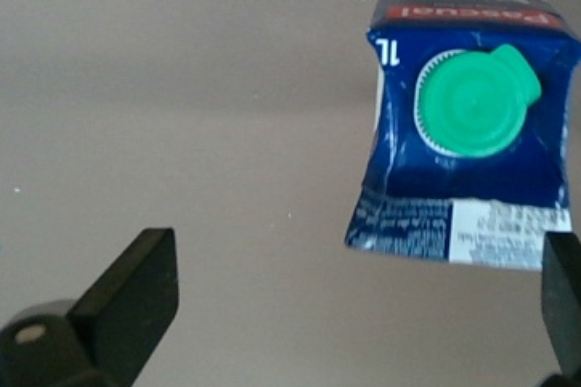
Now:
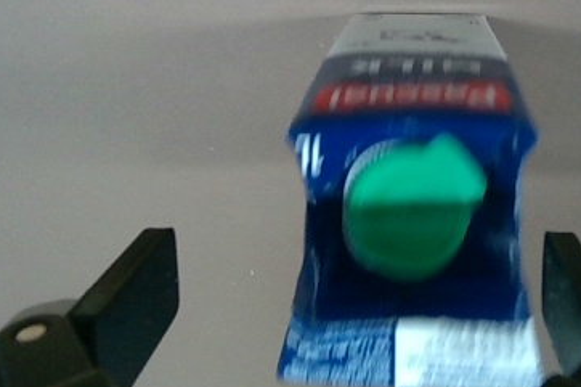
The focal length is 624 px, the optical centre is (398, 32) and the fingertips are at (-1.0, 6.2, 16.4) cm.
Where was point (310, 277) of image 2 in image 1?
[384, 158]
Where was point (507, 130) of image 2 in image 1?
[560, 46]
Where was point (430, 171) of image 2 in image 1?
[493, 73]
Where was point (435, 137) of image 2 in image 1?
[497, 47]
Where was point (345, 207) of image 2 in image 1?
[417, 100]
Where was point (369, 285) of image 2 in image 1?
[436, 163]
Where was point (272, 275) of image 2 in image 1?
[309, 217]
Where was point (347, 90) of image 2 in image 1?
[414, 8]
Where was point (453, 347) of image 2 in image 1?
[502, 227]
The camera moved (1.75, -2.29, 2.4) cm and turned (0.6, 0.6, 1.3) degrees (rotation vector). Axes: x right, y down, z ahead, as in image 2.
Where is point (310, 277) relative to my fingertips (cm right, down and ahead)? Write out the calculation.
Same point in image 1: (384, 158)
Lens distortion: small
Corrected for the turn = (384, 158) rotated by (-0.6, -0.6, -1.3) degrees = (380, 165)
Parallax in y = 165 - 277 = -112 px
Pixels from centre = 165 - 32 = 133 px
Depth = (focal length · move down - pixels from centre · move ahead) / parallax = (624 · (-2.29) - 133 · 2.4) / (-112) = (-1428.96 - 319.2) / (-112) = -1748.16 / (-112) = 15.6 cm
Right of the camera = (x - centre x) · depth / focal length = (310 - 398) · 15.6 / 624 = -2.2 cm
Down from the camera = (y - centre y) · depth / focal length = (277 - 32) · 15.6 / 624 = 6.1 cm
From the fingertips = (right, down, depth) - fingertips = (-2.2, 6.1, 15.6) - (-1.0, 6.2, 16.4) = (-1.2, -0.1, -0.8) cm
Would the fingertips close on that exact spot? yes
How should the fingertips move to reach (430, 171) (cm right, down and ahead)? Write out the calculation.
Same point in image 1: (493, 73)
Lens distortion: small
Corrected for the turn = (493, 73) rotated by (-0.6, -0.6, -1.3) degrees = (487, 77)
Parallax in y = 77 - 171 = -94 px
Pixels from centre = 77 - 32 = 45 px
Depth = (focal length · move down - pixels from centre · move ahead) / parallax = (624 · (-2.29) - 45 · 2.4) / (-94) = (-1428.96 - 108) / (-94) = -1536.96 / (-94) = 16.4 cm
Right of the camera = (x - centre x) · depth / focal length = (430 - 398) · 16.4 / 624 = 0.8 cm
Down from the camera = (y - centre y) · depth / focal length = (171 - 32) · 16.4 / 624 = 3.7 cm
From the fingertips = (right, down, depth) - fingertips = (0.8, 3.7, 16.4) - (-1.0, 6.2, 16.4) = (1.8, -2.5, 0.0) cm
Would the fingertips close on that exact spot? no
